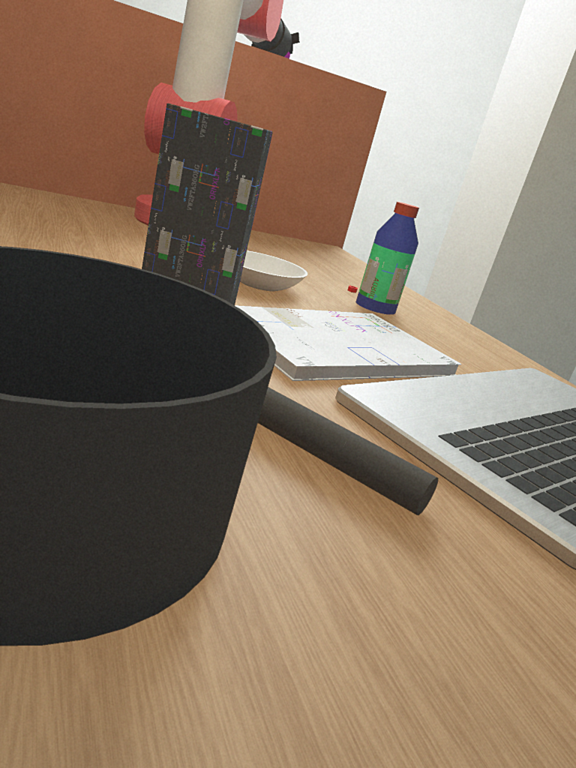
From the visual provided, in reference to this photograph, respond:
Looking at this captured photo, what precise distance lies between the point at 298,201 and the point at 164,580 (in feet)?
3.329

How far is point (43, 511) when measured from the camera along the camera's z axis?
17.7cm

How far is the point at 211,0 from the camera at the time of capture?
0.820 meters

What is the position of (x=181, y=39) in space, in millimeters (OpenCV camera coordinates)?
(-155, -505, 855)

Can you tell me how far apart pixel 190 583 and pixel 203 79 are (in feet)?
2.682

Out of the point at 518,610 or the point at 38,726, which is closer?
the point at 38,726

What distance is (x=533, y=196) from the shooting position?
1362mm

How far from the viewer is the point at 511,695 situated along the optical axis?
0.233 m

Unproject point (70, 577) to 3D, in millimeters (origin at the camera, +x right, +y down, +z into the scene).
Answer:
(-72, 64, 192)

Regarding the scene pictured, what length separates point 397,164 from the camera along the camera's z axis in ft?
8.885

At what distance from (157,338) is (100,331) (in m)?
0.032

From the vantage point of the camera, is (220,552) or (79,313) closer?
(220,552)

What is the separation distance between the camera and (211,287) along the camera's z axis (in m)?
0.580

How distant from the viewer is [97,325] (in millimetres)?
322

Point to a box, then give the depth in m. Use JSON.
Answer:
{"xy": [205, 199], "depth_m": 0.550}

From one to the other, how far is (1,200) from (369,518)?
2.461ft

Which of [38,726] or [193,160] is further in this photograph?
[193,160]

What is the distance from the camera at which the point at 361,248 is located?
2.856 m

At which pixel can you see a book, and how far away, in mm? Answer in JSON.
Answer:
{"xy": [346, 346], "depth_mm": 552}
